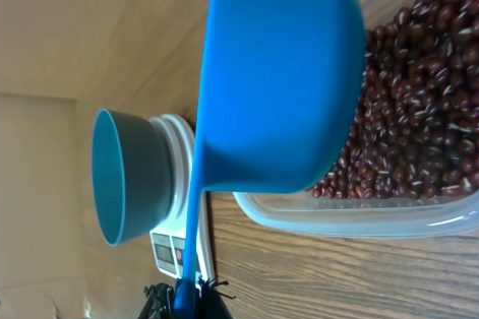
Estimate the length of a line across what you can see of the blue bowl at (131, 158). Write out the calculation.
Actual span ≈ 13.8 cm
Edges: (129, 113), (135, 236)
Span in the image = √((135 − 129)² + (236 − 113)²) = 123 px
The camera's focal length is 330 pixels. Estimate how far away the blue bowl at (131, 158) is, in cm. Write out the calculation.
Depth = focal length × actual span ÷ span in the image = 330 × 13.8 ÷ 123 = 37.0 cm
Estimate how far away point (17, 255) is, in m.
1.067
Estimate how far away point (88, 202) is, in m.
1.050
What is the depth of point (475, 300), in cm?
16.8
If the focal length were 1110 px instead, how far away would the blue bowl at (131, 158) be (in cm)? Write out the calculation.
Depth = focal length × actual span ÷ span in the image = 1110 × 13.8 ÷ 123 = 124.5 cm
